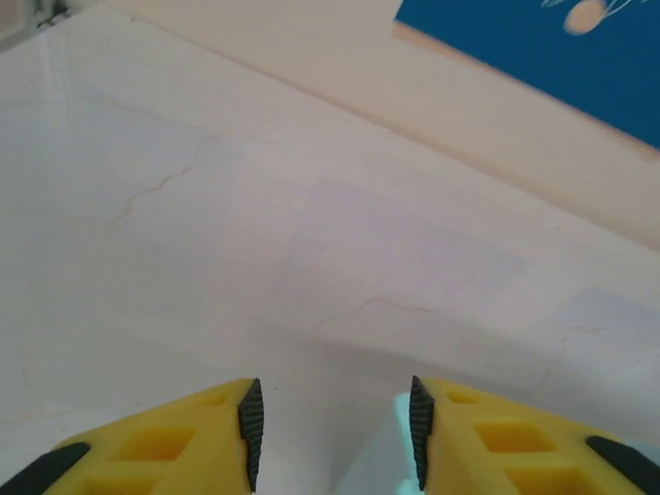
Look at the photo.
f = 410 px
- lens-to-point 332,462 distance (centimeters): 26.0
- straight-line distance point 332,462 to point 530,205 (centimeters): 45.0
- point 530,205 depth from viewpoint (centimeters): 55.8
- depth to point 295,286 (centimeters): 33.4
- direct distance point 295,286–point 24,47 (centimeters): 35.5
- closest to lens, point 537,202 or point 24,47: point 24,47
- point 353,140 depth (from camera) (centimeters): 49.7
